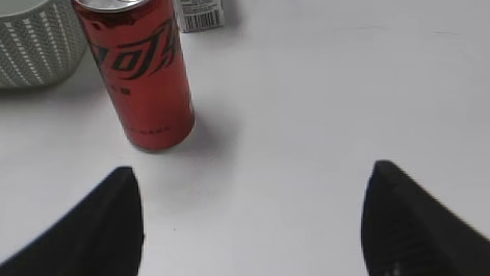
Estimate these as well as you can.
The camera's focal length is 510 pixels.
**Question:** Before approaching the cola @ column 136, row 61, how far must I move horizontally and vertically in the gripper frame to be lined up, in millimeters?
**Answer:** left by 67mm, down by 33mm

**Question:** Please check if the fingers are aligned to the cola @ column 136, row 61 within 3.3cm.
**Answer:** no

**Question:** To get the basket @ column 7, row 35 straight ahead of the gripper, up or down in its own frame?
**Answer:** down

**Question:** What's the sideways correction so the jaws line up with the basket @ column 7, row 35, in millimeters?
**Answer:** left by 167mm

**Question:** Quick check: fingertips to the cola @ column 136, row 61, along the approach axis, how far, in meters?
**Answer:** 0.191m

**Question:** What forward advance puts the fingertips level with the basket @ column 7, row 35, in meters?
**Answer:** 0.249m

